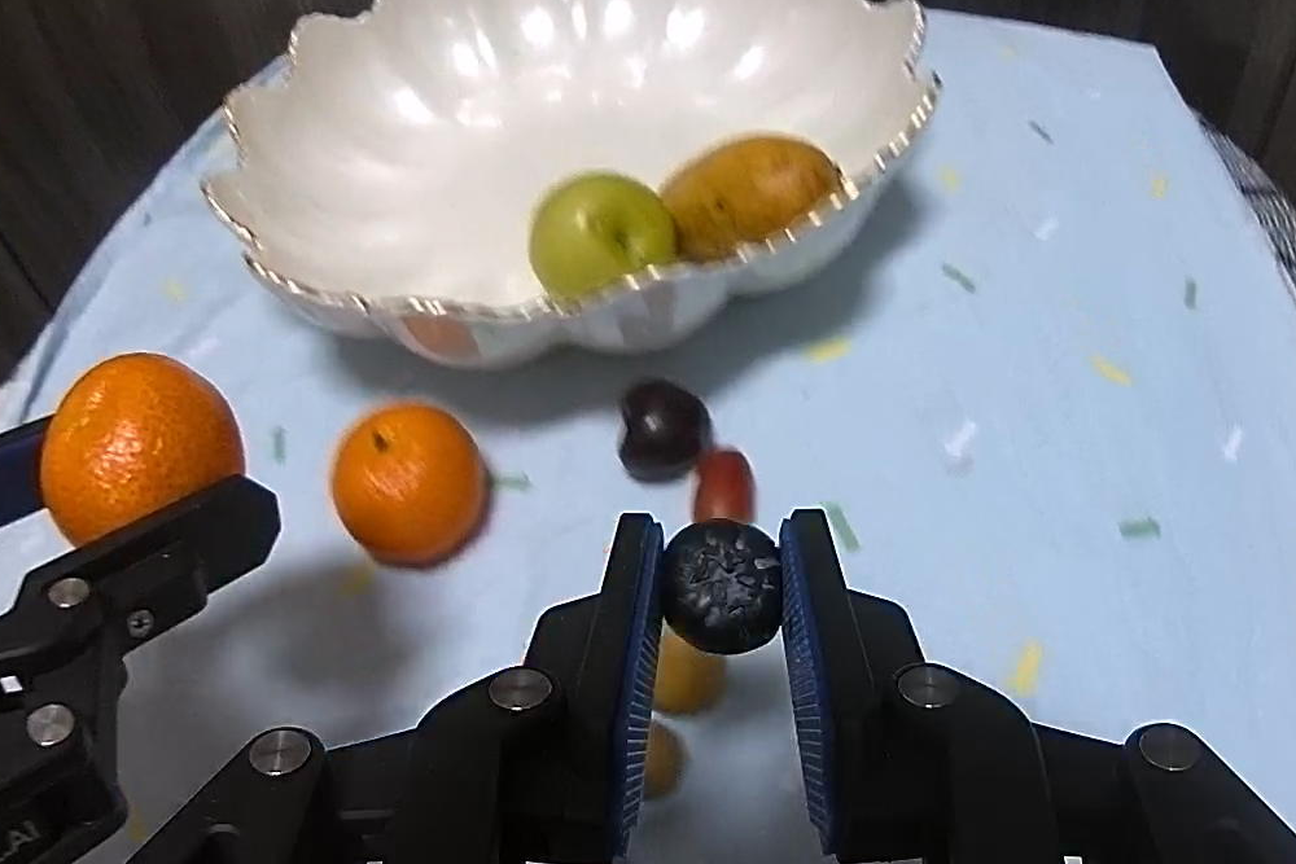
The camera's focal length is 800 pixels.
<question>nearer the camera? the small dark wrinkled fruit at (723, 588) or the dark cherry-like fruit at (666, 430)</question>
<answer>small dark wrinkled fruit</answer>
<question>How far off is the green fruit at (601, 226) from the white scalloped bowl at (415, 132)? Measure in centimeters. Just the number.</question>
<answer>16.3</answer>
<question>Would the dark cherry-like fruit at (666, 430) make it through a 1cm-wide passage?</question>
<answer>nope</answer>
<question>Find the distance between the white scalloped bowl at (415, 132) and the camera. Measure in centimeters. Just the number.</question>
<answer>34.9</answer>
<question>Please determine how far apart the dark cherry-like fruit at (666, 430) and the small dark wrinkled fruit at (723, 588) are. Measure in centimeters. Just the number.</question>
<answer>11.6</answer>
